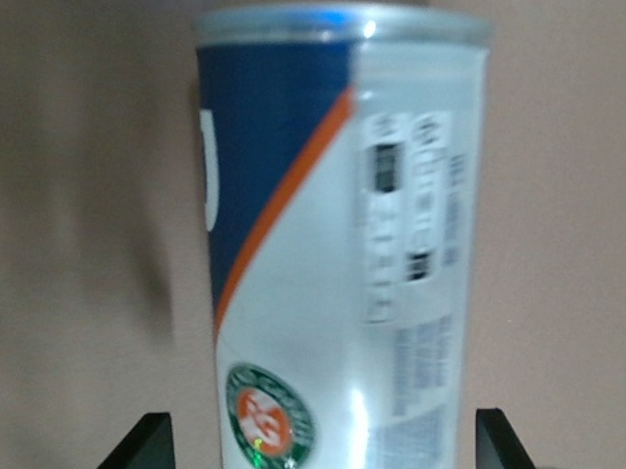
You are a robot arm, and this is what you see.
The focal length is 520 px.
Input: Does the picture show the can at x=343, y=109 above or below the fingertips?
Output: above
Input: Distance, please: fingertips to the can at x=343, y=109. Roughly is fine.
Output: ~101 millimeters
